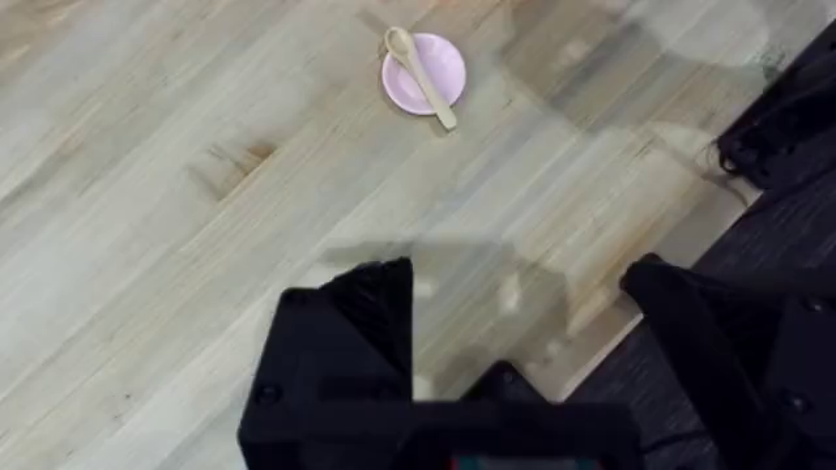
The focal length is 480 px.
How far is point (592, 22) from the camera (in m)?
0.474
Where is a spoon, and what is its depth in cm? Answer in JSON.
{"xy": [421, 76], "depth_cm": 45.1}
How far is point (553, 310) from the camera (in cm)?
45.1
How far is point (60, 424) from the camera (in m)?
0.420
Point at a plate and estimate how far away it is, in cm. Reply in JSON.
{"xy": [444, 64], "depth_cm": 45.5}
